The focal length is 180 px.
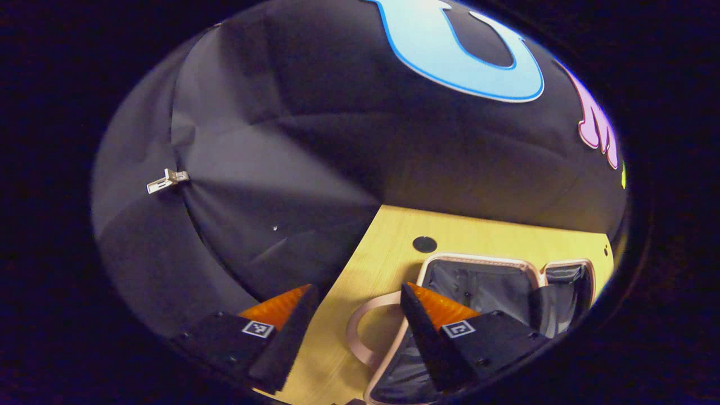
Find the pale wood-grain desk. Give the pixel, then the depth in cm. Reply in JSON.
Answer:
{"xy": [388, 236], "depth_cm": 39.9}

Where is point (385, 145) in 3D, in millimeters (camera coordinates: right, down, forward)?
(47, -128, 312)

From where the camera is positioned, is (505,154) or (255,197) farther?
(255,197)

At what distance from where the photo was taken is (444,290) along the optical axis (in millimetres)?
242

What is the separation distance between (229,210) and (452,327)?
0.484 m

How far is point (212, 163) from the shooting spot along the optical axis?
1.017ft

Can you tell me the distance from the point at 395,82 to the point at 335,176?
0.263 metres

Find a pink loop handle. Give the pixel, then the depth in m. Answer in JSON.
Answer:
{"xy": [360, 326], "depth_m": 0.223}

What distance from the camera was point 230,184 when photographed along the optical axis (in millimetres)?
348

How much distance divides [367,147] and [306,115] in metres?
0.140

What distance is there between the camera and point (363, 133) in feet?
0.991

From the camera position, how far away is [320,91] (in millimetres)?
249

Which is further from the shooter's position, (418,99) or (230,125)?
(230,125)

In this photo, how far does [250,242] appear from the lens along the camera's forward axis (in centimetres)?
42.7

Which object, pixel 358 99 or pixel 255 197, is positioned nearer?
pixel 358 99

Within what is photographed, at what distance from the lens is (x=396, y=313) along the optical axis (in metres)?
0.237

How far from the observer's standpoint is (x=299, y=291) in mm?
118

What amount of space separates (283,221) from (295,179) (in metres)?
0.142

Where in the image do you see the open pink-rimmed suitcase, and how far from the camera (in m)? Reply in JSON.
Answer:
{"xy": [478, 281], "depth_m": 0.233}

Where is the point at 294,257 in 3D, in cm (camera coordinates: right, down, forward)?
(-17.6, 15.5, 44.3)
